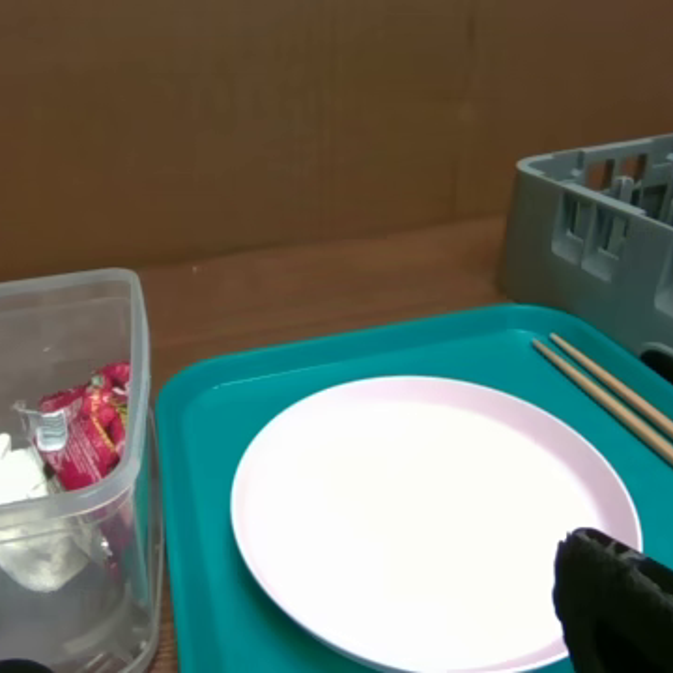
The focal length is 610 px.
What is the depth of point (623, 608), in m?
0.079
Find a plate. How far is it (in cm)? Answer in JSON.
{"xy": [419, 485], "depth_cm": 31.4}
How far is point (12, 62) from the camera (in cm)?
50.4
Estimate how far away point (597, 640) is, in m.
0.085
